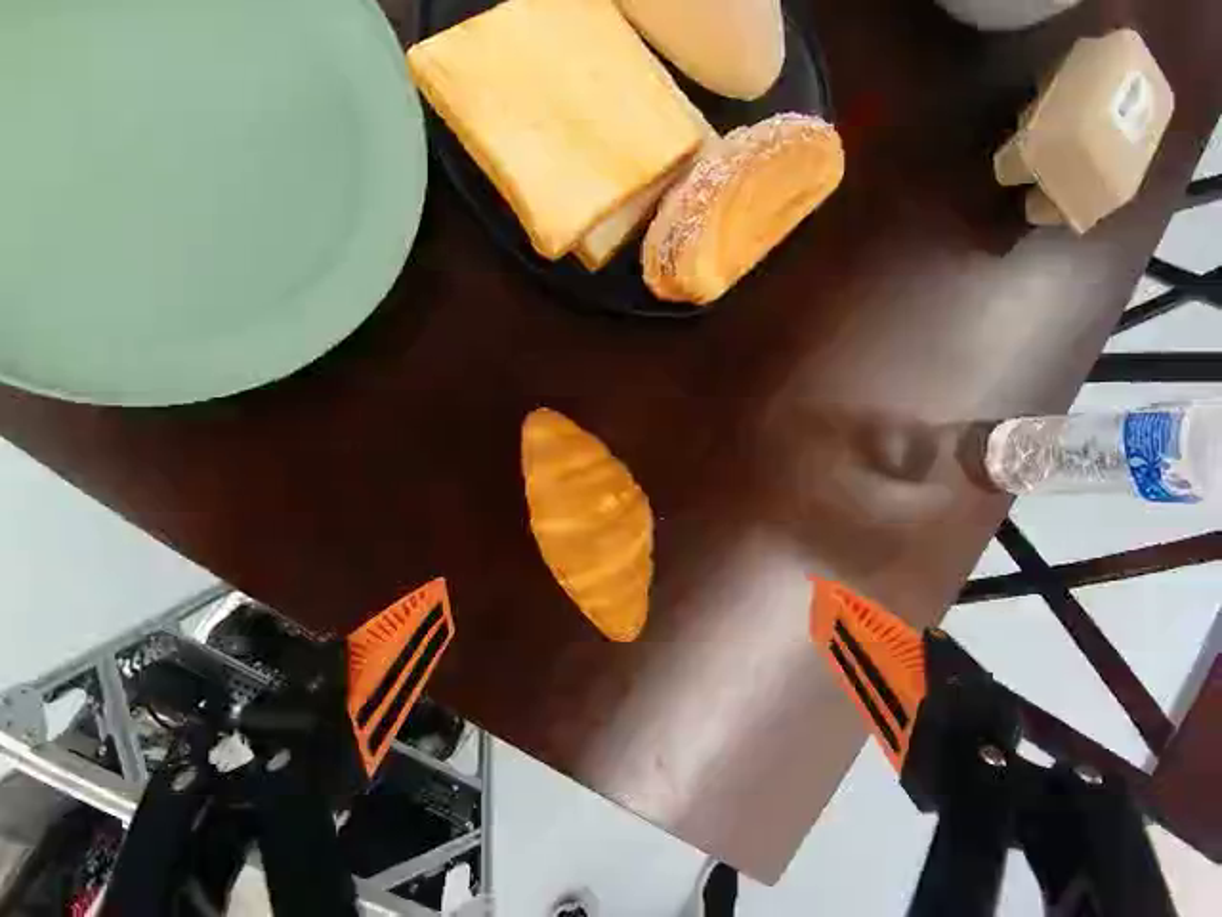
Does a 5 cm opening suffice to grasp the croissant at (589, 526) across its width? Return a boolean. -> false
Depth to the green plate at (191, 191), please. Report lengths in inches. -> 8.5 in
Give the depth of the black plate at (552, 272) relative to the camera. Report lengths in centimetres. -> 26.1 cm
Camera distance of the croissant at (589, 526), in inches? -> 9.5 in
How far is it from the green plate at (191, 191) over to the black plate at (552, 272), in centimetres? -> 17.7 cm
